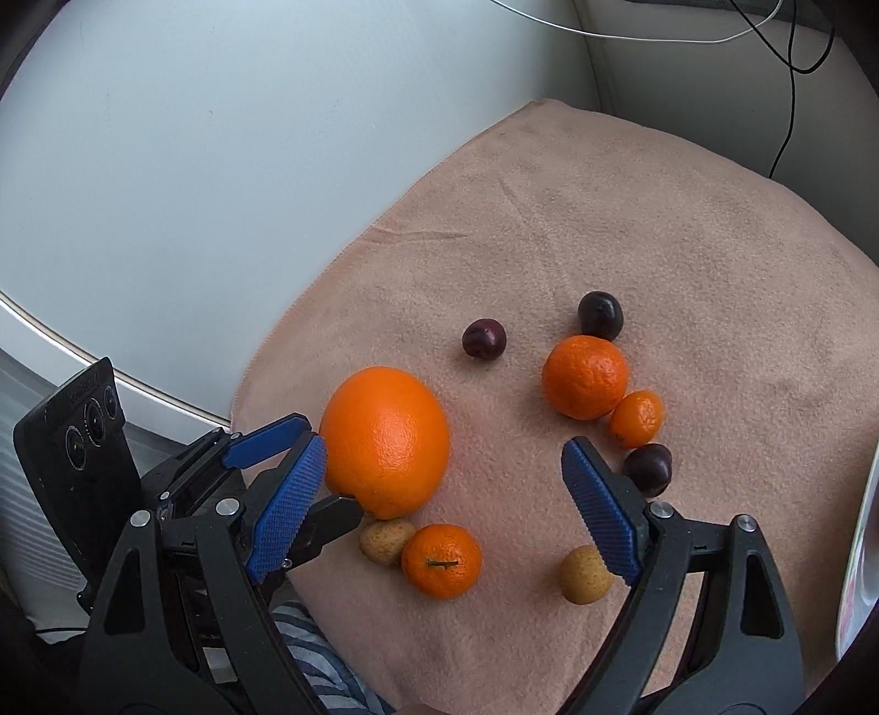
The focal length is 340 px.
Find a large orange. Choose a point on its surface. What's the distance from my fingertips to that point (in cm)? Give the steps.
Where the fingertips would meet: at (444, 440), depth ≈ 12.9 cm
Large orange: at (383, 425), depth ≈ 13.8 cm
Ahead = object depth - fingertip depth = 13.8 - 12.9 = 0.9 cm
Right of the fingertips ≈ -2.5 cm
Down from the fingertips ≈ -0.4 cm
Straight-line distance = sqrt(ahead^2 + right^2 + down^2) = sqrt(0.9^2 + (-2.5)^2 + (-0.4)^2) = 2.7 cm
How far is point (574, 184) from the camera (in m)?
0.217
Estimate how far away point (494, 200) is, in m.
0.243
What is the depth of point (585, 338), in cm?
14.5
